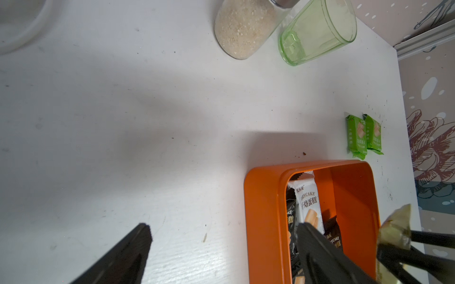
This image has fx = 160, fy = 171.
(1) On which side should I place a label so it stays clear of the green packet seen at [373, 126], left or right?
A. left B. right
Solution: A. left
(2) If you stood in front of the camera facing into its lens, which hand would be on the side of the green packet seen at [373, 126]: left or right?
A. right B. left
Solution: B. left
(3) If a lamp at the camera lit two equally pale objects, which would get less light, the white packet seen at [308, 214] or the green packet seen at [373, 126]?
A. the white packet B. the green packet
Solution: B. the green packet
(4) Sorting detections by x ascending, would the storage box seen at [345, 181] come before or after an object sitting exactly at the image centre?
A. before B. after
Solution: B. after
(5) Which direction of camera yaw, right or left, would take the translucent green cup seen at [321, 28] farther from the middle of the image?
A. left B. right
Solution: A. left
